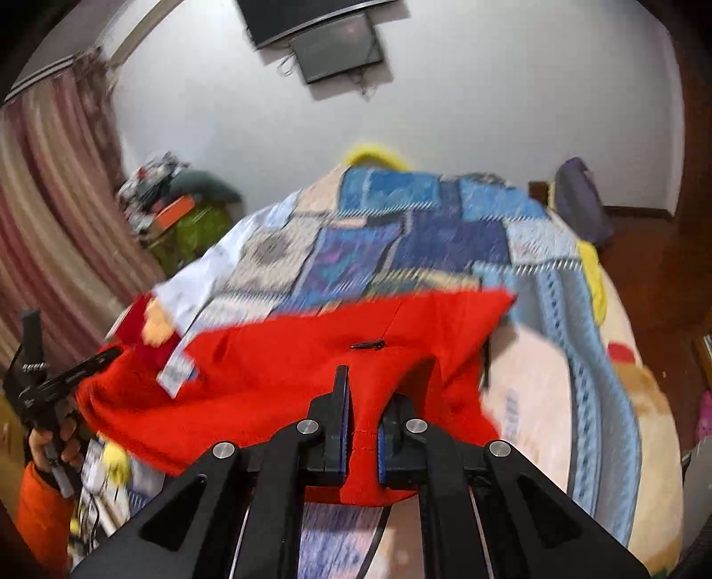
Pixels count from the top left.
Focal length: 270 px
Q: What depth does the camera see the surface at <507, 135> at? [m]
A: 1.06
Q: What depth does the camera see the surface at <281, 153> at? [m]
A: 1.37
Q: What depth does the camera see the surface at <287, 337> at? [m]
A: 0.39
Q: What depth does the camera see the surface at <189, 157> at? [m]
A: 1.40
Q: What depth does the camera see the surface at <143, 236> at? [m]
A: 1.29
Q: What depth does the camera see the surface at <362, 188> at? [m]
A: 0.67
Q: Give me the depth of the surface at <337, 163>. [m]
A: 1.38
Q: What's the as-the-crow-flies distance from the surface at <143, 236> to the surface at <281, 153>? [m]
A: 1.02
